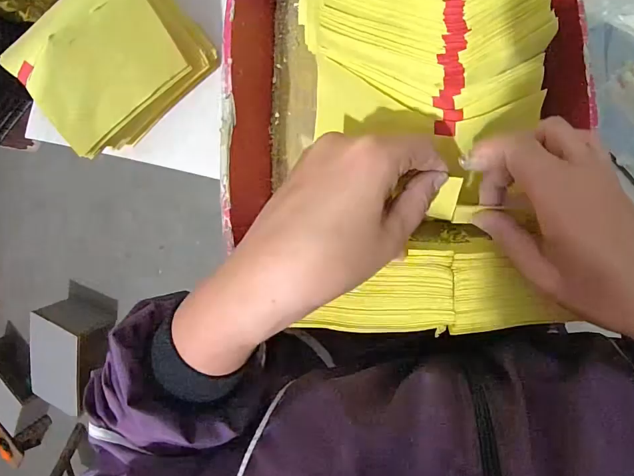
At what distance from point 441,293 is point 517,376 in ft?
0.242

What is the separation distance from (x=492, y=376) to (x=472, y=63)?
0.207 meters

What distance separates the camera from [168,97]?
38.0 centimetres

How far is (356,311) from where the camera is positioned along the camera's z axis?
10.36 inches

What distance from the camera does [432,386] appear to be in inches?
8.92

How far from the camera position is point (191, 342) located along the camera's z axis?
20.6 cm

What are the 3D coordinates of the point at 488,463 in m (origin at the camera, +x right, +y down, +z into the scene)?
(0.079, 0.110, 0.163)

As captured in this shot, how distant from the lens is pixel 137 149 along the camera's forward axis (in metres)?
0.418

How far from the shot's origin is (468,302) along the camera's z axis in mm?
254

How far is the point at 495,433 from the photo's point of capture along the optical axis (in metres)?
0.180

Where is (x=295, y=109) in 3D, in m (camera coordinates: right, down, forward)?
(-0.024, -0.125, 0.388)

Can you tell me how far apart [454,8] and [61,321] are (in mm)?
1097

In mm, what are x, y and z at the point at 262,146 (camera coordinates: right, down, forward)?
(-51, -83, 367)

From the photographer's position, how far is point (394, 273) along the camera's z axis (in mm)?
257

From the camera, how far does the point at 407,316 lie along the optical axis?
26.0 centimetres
